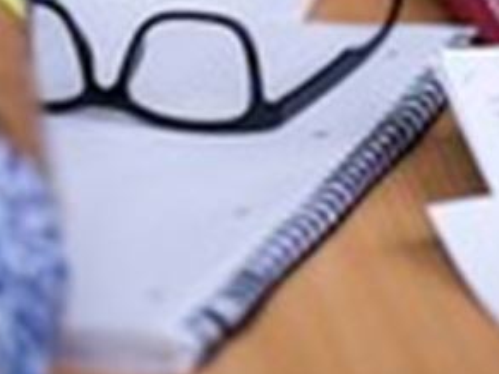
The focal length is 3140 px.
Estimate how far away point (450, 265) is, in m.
1.21
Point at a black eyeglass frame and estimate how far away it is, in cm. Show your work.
Pixel: (256, 90)
Endpoints: (30, 0), (359, 66)
Apparent span = sqrt((359 - 30)^2 + (66 - 0)^2) = 336 px
Physical span: about 13.6 cm
Distance = focal length * physical span / apparent span = 3140 * 13.6 / 336 = 127.1 cm
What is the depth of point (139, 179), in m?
1.22
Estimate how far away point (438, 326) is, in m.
1.18
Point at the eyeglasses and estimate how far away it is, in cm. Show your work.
Pixel: (191, 79)
Endpoints: (36, 52), (352, 72)
Apparent span = sqrt((352 - 36)^2 + (72 - 52)^2) = 317 px
Physical span: about 12.8 cm
Distance = focal length * physical span / apparent span = 3140 * 12.8 / 317 = 126.8 cm
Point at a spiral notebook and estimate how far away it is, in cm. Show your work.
Pixel: (225, 199)
Endpoints: (64, 326), (462, 31)
Apparent span = sqrt((462 - 64)^2 + (326 - 31)^2) = 495 px
Physical span: about 19.1 cm
Distance = focal length * physical span / apparent span = 3140 * 19.1 / 495 = 121.2 cm
